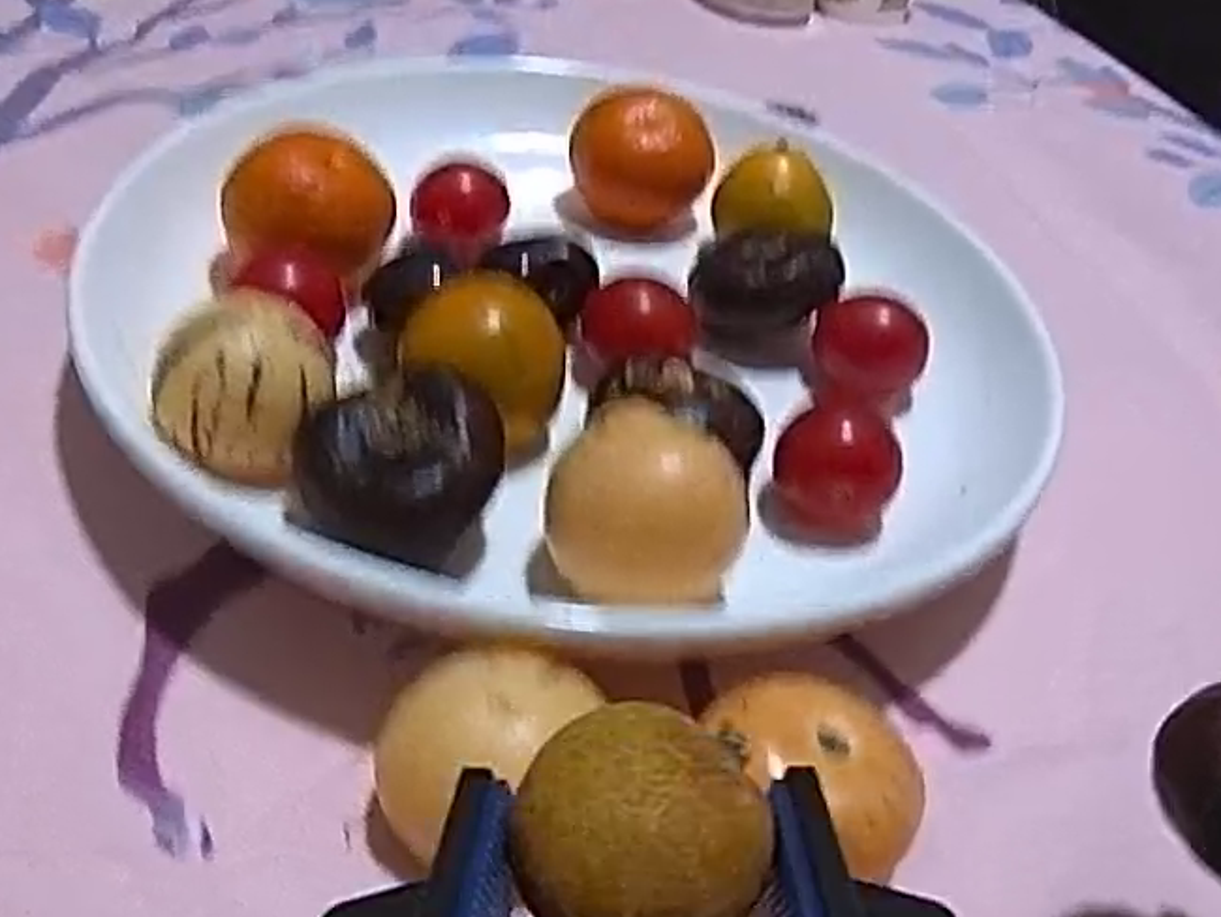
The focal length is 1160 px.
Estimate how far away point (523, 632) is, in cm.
20.0
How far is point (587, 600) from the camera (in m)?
0.230
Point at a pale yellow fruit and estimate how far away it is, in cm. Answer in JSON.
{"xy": [478, 705], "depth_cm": 19.2}
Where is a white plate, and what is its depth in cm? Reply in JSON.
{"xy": [989, 408], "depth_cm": 29.9}
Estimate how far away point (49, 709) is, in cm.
20.7
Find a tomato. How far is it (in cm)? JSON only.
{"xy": [863, 348], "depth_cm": 29.9}
